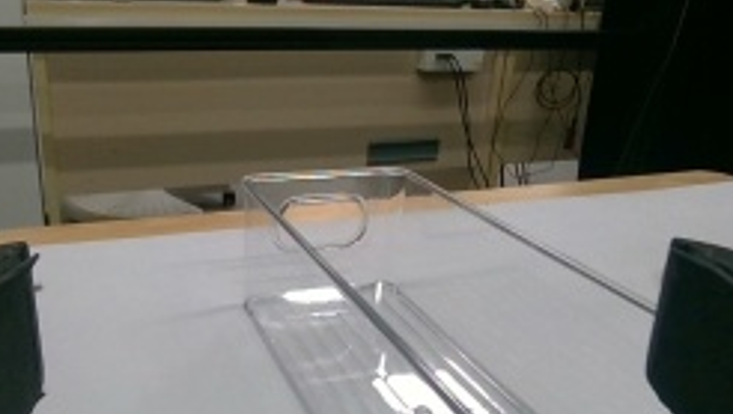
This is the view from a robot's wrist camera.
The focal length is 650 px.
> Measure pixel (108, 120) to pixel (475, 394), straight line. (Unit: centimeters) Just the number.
128.2
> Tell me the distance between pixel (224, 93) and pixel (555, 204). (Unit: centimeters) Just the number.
105.6
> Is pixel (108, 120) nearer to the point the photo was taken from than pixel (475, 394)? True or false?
false
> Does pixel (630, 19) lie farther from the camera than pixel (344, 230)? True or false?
true
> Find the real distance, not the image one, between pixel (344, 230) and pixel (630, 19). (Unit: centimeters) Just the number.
149.2
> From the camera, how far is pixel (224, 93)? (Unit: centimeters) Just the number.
148.2
